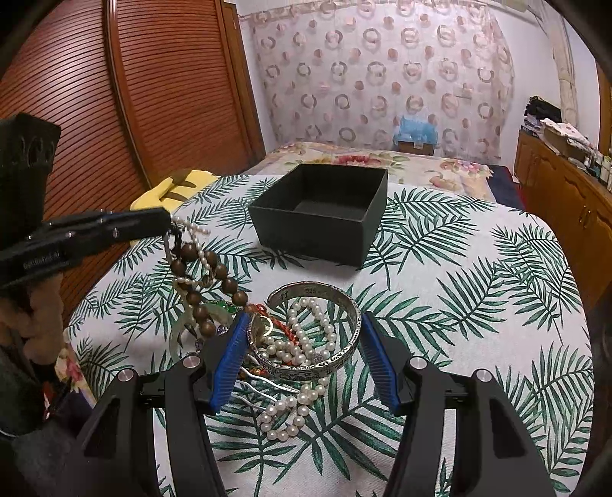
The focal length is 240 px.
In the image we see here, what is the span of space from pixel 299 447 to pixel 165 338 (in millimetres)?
167

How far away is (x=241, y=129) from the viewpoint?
1.23 metres

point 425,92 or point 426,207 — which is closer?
point 426,207

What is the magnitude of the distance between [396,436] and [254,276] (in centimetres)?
20.2

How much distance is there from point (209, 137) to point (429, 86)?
1.72 meters

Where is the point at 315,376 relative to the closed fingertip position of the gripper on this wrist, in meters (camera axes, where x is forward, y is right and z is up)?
(-0.031, 0.004, -0.018)

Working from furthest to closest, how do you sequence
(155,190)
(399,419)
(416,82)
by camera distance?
(416,82), (155,190), (399,419)

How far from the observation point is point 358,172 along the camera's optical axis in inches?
11.45

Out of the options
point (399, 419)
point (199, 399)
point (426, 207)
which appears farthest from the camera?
point (426, 207)

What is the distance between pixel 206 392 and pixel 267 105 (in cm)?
249.3

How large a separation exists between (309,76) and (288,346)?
2.24m

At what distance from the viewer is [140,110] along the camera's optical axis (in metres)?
0.63

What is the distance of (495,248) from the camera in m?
0.21

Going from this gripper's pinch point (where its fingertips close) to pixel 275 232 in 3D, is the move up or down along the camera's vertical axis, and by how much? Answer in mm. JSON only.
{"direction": "up", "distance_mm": 64}

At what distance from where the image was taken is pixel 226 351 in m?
0.08

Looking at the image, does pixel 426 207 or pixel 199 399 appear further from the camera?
pixel 426 207

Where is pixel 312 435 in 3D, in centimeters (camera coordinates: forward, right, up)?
(12.6, 0.5, -12.0)

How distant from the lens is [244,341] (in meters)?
0.11

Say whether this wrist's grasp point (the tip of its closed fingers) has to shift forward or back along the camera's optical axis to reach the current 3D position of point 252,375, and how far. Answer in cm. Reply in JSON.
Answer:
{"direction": "forward", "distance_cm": 3.1}

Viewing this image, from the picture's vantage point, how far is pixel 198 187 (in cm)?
72.0

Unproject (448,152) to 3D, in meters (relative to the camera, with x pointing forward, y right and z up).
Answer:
(1.610, 1.233, 0.906)

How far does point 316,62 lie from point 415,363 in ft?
7.45

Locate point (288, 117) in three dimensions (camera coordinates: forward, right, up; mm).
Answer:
(2006, -158, 1373)

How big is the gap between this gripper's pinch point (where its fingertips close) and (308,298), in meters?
0.09

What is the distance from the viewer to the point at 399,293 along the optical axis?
20.2 cm

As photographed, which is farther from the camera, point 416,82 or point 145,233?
point 416,82

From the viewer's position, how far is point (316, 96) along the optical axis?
5.785ft
